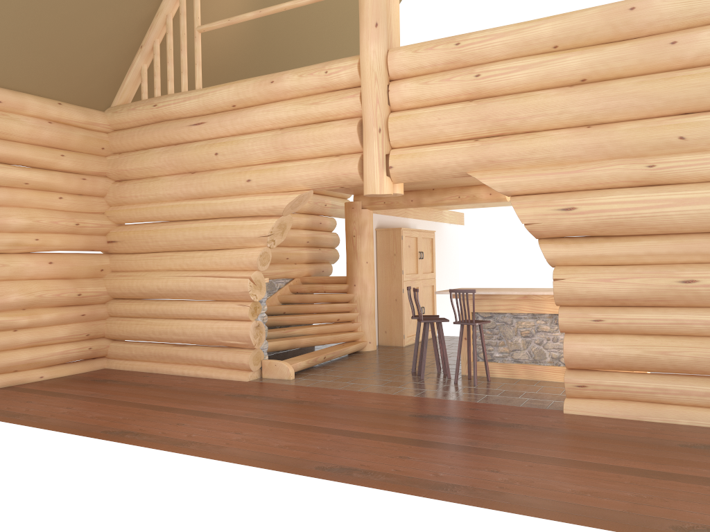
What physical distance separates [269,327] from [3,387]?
14.6ft

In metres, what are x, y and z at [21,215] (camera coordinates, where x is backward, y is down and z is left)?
(-9.19, -0.75, 4.98)

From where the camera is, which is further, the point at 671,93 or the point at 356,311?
the point at 356,311

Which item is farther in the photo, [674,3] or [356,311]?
[356,311]

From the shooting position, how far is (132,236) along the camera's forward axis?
33.7ft

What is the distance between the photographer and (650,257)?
6550 mm

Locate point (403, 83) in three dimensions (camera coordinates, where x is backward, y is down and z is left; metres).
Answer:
(-7.87, -2.34, -0.62)

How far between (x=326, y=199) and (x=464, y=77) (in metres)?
6.12

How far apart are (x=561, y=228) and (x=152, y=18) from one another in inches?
291

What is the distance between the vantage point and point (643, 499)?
434 cm

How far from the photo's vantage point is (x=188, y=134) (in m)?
9.69

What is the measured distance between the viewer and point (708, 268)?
6.23 metres

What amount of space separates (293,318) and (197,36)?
503 cm

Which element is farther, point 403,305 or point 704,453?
point 403,305

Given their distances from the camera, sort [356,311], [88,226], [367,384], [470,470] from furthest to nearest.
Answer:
[356,311]
[88,226]
[367,384]
[470,470]

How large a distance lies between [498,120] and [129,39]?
6.34m

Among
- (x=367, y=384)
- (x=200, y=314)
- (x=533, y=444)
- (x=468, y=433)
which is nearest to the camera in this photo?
(x=533, y=444)

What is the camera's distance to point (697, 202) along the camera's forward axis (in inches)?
243

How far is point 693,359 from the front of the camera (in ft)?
20.4

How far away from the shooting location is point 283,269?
11.9 m

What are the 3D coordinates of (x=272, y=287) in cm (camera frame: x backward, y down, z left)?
(-1172, 40, 158)

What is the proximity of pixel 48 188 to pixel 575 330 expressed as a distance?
795 cm

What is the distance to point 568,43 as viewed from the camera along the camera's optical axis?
273 inches
